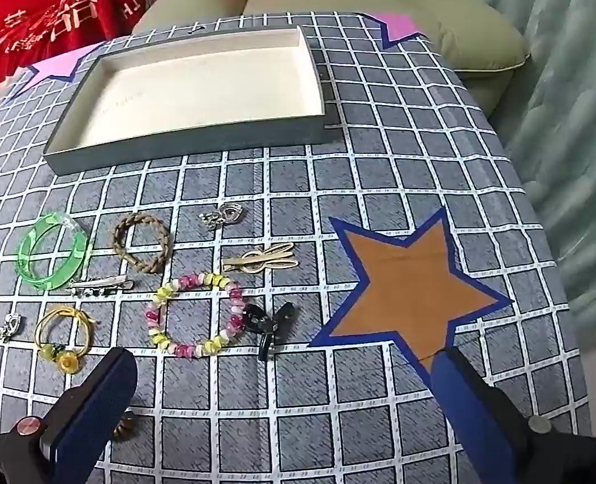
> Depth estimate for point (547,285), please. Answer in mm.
243 mm.
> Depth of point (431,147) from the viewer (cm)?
32.6 cm.
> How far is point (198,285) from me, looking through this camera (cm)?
24.3 cm.
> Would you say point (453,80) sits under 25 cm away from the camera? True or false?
False.
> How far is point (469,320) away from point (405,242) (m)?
0.079 m.
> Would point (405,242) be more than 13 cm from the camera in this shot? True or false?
True.
